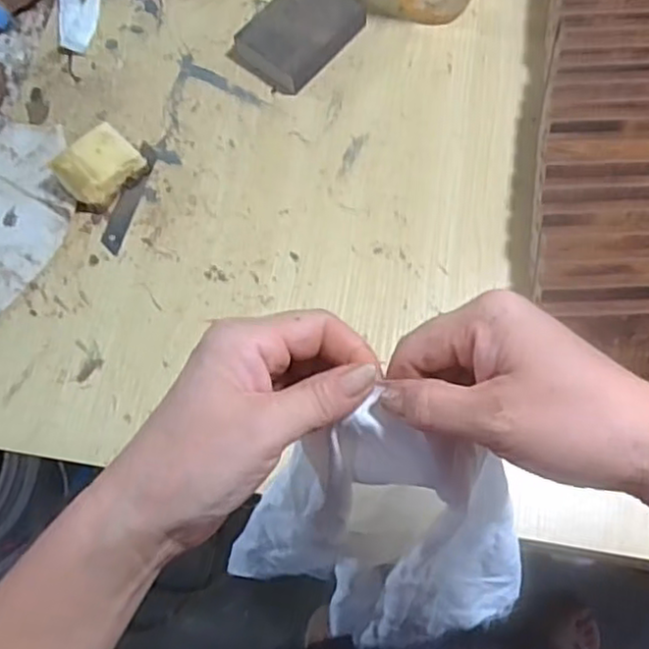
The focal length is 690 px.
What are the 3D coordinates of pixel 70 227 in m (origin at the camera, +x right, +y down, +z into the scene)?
(-0.199, -0.077, 0.550)

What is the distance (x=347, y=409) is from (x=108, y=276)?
1.023 ft

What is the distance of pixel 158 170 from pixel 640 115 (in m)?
0.379

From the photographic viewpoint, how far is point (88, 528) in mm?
273

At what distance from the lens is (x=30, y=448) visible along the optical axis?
516 mm

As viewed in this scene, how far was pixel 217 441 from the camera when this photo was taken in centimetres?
27.0

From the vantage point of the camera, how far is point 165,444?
27.3 cm

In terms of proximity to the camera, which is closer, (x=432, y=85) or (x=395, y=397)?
(x=395, y=397)

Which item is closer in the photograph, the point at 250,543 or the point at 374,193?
the point at 250,543

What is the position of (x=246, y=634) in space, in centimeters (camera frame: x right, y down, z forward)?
(-14.1, 57.0, 130.9)

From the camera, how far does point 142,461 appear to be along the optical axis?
0.276 metres

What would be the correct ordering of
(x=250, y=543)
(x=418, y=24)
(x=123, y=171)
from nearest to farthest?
(x=250, y=543) < (x=123, y=171) < (x=418, y=24)

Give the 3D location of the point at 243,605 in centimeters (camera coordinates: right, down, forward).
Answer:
(-15.0, 52.1, 132.0)

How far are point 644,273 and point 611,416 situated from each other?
9.95 inches

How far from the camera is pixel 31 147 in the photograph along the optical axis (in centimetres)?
58.0

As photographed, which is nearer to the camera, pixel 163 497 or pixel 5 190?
pixel 163 497

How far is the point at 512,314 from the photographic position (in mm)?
266

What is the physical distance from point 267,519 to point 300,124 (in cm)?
32.0

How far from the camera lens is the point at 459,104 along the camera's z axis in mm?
583

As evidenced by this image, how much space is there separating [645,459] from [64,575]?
220mm

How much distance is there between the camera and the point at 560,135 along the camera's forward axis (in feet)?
1.650

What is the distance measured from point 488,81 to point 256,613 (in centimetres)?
108.4

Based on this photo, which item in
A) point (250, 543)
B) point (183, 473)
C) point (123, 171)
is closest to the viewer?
point (183, 473)
